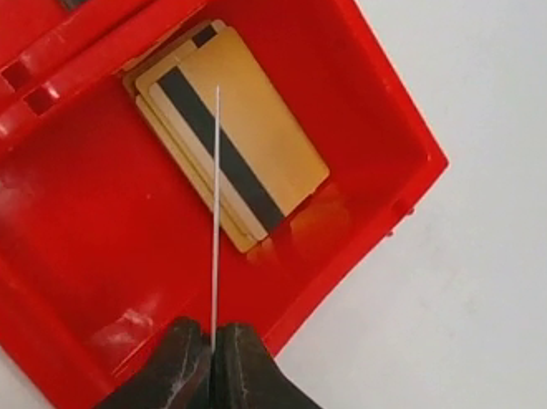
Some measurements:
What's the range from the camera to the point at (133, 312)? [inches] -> Somewhere near 11 inches.
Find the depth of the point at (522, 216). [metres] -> Estimated at 0.42 metres.
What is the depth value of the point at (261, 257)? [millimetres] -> 292 millimetres or so.
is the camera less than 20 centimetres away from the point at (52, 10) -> no
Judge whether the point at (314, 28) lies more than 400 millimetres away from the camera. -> no
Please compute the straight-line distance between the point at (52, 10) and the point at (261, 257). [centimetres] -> Close to 14 centimetres.
